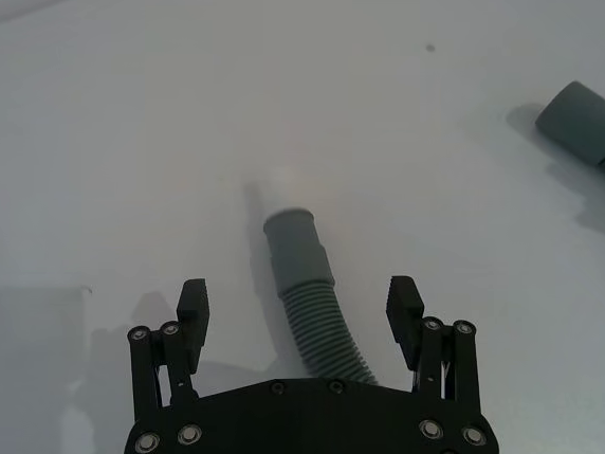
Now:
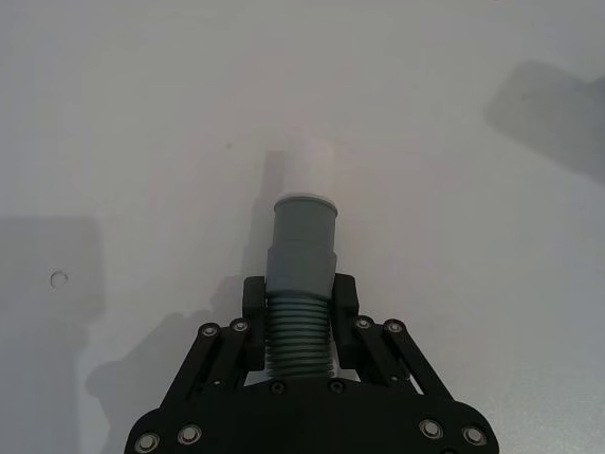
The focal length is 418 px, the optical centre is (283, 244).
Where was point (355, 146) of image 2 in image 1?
[323, 175]
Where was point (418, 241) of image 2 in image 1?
[378, 247]
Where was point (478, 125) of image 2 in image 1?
[421, 154]
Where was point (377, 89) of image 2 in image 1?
[338, 130]
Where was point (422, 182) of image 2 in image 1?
[378, 200]
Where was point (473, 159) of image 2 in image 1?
[419, 180]
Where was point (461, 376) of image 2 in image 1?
hidden
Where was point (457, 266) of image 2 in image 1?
[411, 265]
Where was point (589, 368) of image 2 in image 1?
[525, 341]
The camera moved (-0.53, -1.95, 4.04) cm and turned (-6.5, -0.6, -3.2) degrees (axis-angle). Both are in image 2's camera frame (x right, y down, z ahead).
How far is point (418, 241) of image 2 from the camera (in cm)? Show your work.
Same point in image 1: (378, 247)
Lens distortion: small
Without the rotation = (378, 247) rotated by (6.5, 0.6, 3.2) degrees = (384, 205)
Shift in y = 205 - 241 = -36 px
Pixels from centre = 205 - 244 = -39 px
Depth = (focal length · move down - pixels from centre · move ahead) / shift = (418 · (-1.95) - (-39) · 4.04) / (-36) = (-815.1 - (-157.56)) / (-36) = -657.54 / (-36) = 18.3 cm
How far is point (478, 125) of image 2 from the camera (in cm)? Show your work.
Same point in image 1: (421, 154)
Lens distortion: small
Without the rotation = (421, 154) rotated by (6.5, 0.6, 3.2) degrees = (437, 111)
Shift in x = 437 - 478 = -41 px
Pixels from centre = 437 - 283 = 154 px
Depth = (focal length · move right - pixels from centre · move ahead) / shift = (418 · (-0.53) - 154 · 4.04) / (-41) = (-221.54 - 622.16) / (-41) = -843.7 / (-41) = 20.6 cm
